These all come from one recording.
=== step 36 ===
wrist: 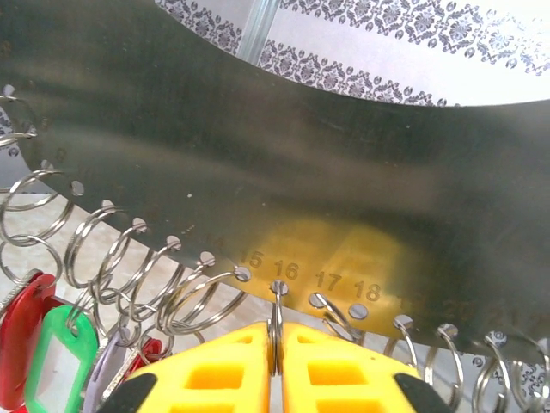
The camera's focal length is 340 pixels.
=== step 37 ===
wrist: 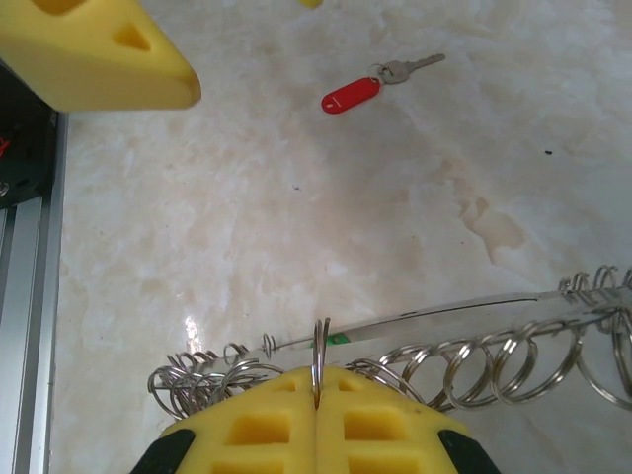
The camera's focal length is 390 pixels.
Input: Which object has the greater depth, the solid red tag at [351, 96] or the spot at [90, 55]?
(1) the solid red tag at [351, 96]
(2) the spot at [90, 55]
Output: (1)
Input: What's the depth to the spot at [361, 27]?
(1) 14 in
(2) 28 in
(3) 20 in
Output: (1)
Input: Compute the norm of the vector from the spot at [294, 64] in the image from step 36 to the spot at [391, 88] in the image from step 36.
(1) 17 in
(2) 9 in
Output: (2)
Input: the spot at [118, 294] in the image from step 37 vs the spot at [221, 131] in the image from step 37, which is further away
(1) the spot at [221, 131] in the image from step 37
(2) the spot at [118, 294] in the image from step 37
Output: (1)
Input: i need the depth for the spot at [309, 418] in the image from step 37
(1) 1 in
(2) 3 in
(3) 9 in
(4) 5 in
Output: (2)
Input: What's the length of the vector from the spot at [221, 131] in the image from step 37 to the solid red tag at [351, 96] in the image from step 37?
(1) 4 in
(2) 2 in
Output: (1)
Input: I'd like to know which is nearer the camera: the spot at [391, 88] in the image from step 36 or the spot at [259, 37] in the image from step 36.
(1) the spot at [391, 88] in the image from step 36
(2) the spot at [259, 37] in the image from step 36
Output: (1)
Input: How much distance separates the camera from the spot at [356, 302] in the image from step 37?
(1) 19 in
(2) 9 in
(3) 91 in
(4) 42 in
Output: (2)
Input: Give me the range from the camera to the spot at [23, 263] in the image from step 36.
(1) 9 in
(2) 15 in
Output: (2)
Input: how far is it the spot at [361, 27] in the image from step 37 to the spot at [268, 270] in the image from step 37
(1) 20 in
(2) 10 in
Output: (2)
